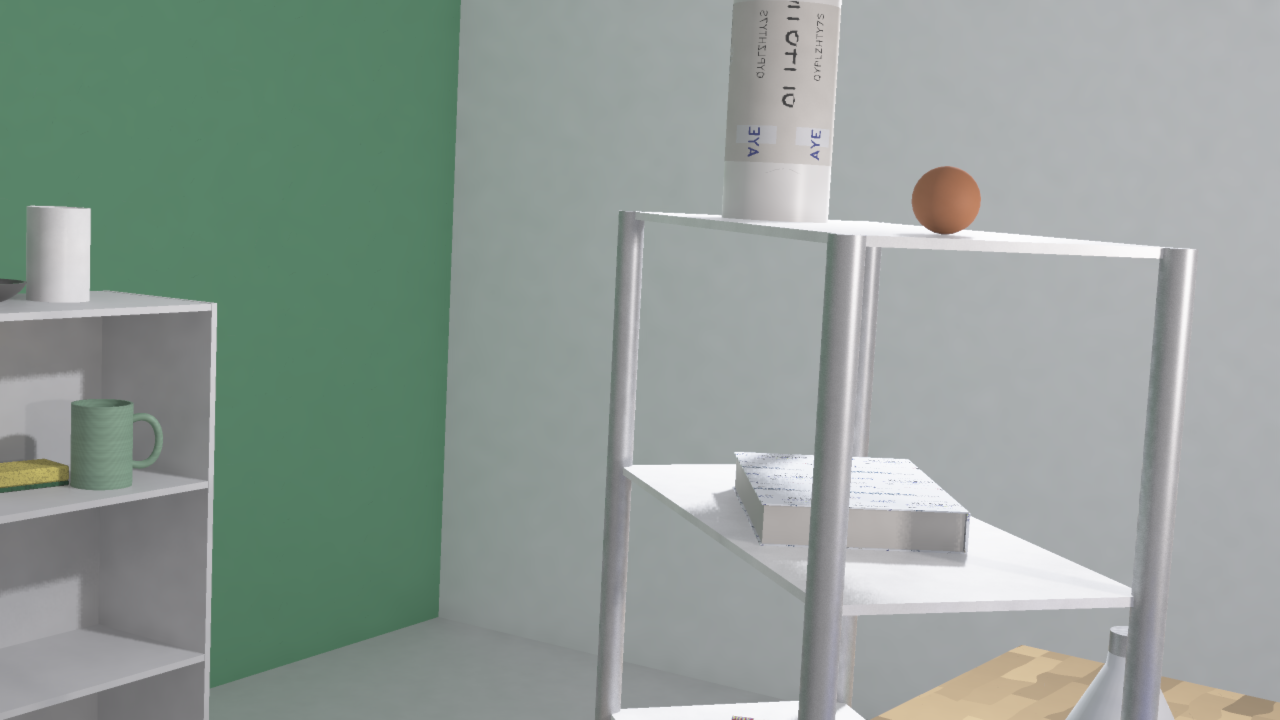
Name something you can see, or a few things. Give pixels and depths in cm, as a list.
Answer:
- book (876, 504): 99.0 cm

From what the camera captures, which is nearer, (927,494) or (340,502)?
(927,494)

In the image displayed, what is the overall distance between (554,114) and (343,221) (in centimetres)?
66.8

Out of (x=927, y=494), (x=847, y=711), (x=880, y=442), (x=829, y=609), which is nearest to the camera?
(x=829, y=609)

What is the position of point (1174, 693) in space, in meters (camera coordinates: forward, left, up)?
(2.046, -0.689, -0.430)

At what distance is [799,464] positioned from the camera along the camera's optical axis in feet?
3.68

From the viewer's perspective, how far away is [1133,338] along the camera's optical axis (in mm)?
3652

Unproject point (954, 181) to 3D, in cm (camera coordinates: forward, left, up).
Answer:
(91.2, -18.1, 10.2)

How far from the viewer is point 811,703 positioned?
839 millimetres

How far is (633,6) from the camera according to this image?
431.6cm

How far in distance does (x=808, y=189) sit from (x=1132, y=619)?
373 mm

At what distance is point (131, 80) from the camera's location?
367.0 centimetres

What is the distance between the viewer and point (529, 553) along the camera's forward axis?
4.63 meters

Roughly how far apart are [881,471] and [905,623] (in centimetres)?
299.5

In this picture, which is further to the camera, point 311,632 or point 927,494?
point 311,632

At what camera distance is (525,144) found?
454.1 centimetres

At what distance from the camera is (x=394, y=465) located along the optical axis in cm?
458.9

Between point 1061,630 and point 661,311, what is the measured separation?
4.397ft
